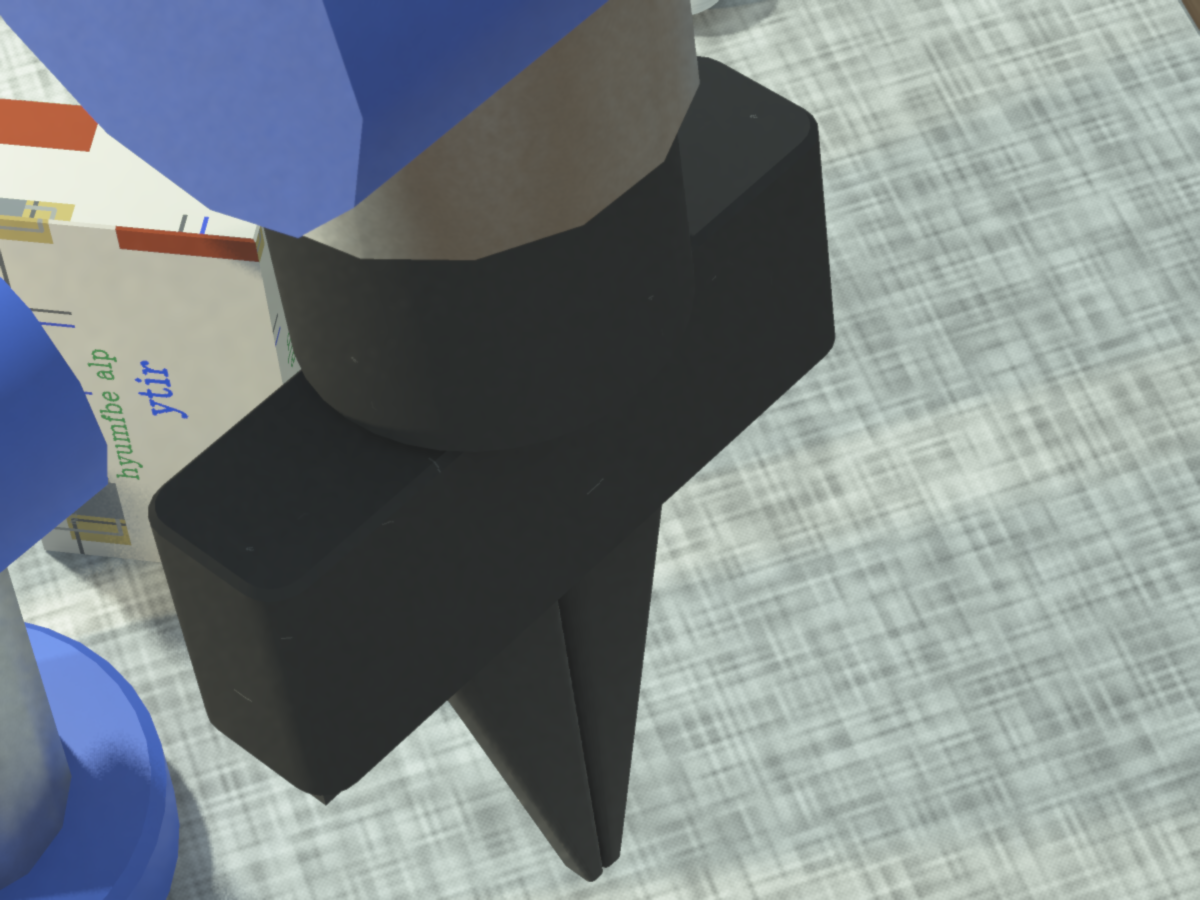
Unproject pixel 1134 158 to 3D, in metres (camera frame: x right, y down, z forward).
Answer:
(0.178, -0.097, 1.278)

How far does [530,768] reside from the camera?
708mm

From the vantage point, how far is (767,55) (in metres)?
1.312

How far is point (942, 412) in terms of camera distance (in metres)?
1.220

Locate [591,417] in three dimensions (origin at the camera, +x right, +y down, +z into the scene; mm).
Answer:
(-1, -5, 612)

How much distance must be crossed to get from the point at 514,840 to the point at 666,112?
584 mm

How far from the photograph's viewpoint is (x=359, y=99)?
49.7 cm

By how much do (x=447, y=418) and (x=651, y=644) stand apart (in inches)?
22.57

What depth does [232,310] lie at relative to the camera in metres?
1.087

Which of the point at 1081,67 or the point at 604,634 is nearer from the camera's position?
the point at 604,634

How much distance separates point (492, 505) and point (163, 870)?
51.0cm

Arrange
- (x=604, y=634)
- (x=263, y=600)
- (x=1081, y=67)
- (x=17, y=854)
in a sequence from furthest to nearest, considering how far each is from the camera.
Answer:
1. (x=1081, y=67)
2. (x=17, y=854)
3. (x=604, y=634)
4. (x=263, y=600)

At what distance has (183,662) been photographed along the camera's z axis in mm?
1178

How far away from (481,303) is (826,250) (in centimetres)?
10.9

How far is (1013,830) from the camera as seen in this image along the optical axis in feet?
3.706

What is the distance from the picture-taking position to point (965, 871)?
1.122m

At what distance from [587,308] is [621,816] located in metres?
0.179

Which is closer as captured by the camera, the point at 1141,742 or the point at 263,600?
the point at 263,600

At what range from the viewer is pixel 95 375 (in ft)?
3.685

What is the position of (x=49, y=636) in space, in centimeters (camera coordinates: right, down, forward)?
(-16.4, 5.5, 114.4)

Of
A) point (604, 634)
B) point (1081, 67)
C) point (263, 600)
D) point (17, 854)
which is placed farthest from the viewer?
point (1081, 67)

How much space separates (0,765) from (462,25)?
0.585m
